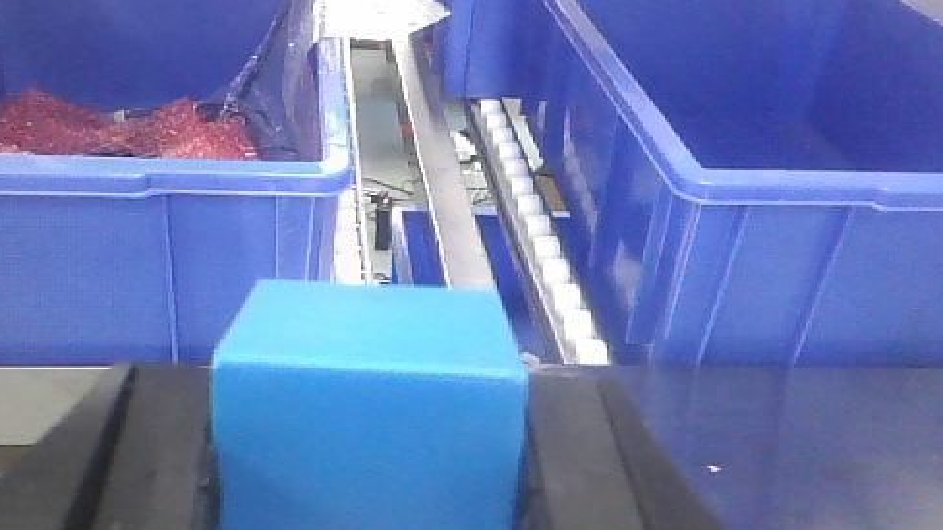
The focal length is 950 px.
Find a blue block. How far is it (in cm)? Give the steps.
Position in the image: (366, 471)
Edge pixels: (219, 456), (516, 473)
Size in pixels = √((516 - 219)² + (473 - 456)²) = 297 px
Physical size ≈ 3.2 cm
Depth = focal length × physical size / size in pixels = 950 × 3.2 / 297 = 10.2 cm
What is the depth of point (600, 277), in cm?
72.8
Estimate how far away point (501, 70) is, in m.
1.012
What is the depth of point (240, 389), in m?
0.099
